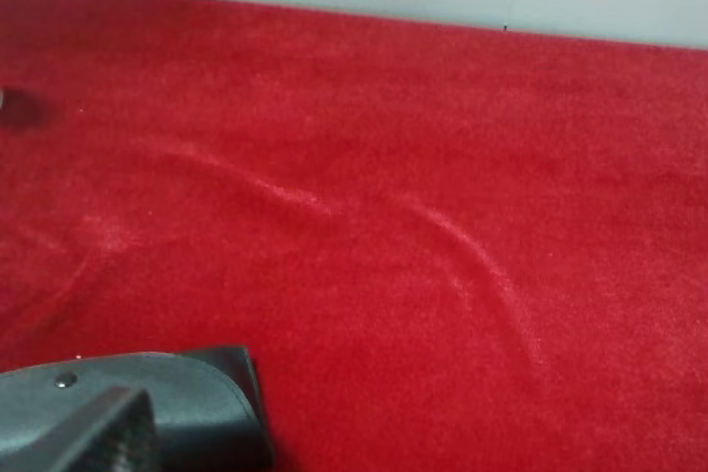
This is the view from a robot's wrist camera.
Prompt: By how much, and which way, is the black pouch located at x=163, y=405 off to the side of the gripper, in cm? Digits only. Count right as positive.
Response: -12.3

Prompt: Compute the distance along the gripper's forward axis from the finger tips to the black pouch located at x=163, y=405. [cm] Digits only.
Response: 21.1

